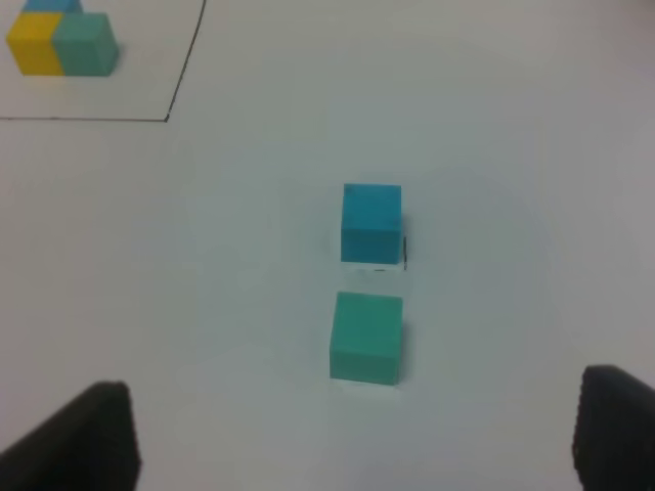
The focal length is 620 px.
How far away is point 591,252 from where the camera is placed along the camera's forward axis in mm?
447

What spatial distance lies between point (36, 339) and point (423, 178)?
0.299 meters

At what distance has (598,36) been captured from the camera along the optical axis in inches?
23.89

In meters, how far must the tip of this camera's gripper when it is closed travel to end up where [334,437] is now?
0.257

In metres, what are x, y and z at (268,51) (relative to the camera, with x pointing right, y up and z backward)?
(-0.058, 0.185, -0.594)

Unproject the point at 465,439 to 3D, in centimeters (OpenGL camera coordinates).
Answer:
(7.8, -11.2, -36.3)

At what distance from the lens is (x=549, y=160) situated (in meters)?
0.503

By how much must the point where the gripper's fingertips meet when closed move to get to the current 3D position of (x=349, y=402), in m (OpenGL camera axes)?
(0.009, -0.064, -0.257)

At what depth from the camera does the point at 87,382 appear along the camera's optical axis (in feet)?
1.264

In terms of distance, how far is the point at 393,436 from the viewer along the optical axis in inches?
14.33

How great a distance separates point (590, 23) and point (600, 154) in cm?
19.1

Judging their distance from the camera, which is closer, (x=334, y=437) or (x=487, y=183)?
(x=334, y=437)

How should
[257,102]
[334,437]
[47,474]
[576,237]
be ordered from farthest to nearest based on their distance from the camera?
[257,102] → [576,237] → [334,437] → [47,474]

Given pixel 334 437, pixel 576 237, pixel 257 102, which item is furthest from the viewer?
pixel 257 102

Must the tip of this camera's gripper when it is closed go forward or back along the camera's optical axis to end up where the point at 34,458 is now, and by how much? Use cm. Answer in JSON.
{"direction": "back", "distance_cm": 3.1}

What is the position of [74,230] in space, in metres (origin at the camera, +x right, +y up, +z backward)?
(-0.187, 0.012, -0.461)

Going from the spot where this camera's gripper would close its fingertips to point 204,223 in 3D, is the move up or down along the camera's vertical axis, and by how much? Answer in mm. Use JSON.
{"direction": "up", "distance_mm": 47}

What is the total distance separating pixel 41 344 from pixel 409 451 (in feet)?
0.787

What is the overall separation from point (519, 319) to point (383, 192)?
124mm

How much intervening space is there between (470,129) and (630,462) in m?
0.452

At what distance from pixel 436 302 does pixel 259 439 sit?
14.7cm

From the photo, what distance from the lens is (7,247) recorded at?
1.480 ft

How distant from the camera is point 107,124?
0.533m

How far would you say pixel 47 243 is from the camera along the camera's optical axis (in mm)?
453

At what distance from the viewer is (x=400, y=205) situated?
0.425 metres
